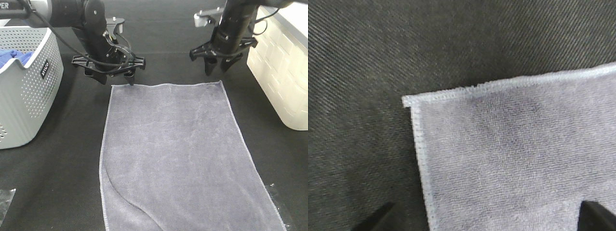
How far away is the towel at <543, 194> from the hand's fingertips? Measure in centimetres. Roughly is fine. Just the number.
8

